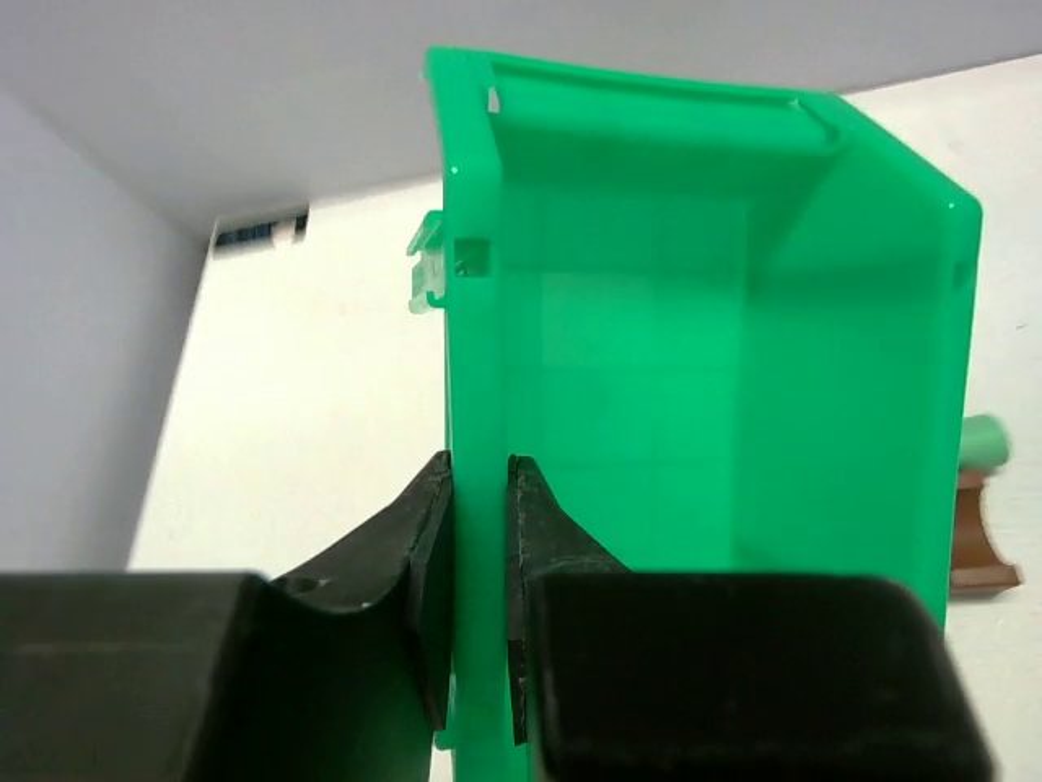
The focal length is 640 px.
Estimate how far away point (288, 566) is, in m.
0.47
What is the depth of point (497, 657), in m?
0.12
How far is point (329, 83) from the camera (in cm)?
50.6
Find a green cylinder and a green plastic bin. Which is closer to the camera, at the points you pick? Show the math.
Green cylinder: at (985, 443), depth ≈ 33.7 cm
Green plastic bin: at (704, 285), depth ≈ 21.0 cm
Comparison: 21.0 < 33.7
Closer: green plastic bin
